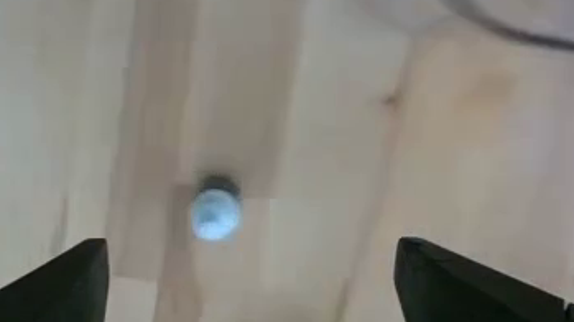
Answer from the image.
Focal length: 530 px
Q: camera to the point at 183,212 distance pls
Measure in centimetres.
A: roughly 23 cm
Q: Estimate how far the point at 69,124 lies from the point at 430,216 in the physical scene. Measure in centimetres.
A: roughly 16 cm
Q: Guess how far the point at 487,10 is from the lens. Measure in centimetres.
A: roughly 23 cm
Q: I'd like the distance from the camera to the point at 430,216. Measure in centimetres.
A: roughly 24 cm
Q: What distance separates the point at 46,56 from the point at 487,10? Measure in centimetres.
A: roughly 18 cm
Q: Camera-to-point at 46,56 range? Measure in centimetres.
A: roughly 21 cm
Q: Distance between the point at 573,41 and the point at 183,212 please
Measure in centimetres.
A: roughly 17 cm
